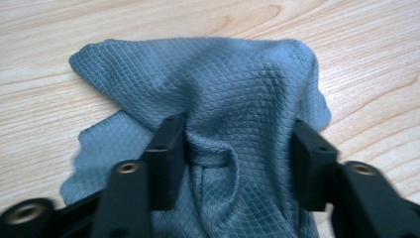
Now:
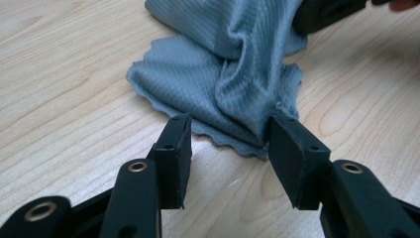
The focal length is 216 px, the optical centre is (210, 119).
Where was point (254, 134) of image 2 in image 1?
out of view
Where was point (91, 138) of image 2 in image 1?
out of view
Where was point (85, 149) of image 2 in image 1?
out of view
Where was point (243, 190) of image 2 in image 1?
out of view
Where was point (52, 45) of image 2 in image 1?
[359, 29]
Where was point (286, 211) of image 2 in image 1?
out of view
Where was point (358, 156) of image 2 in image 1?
out of view
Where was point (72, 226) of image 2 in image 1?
on the gripper
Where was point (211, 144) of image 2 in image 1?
out of view
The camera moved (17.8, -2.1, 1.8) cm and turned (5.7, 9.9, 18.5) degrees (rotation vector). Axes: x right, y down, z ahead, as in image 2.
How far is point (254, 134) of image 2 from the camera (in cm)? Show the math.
Match in image 1: out of view, so can't triangulate
Depth by eye ≈ 9.7 cm
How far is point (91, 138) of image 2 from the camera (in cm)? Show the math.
Match in image 1: out of view, so can't triangulate
Depth by eye ≈ 12.0 cm
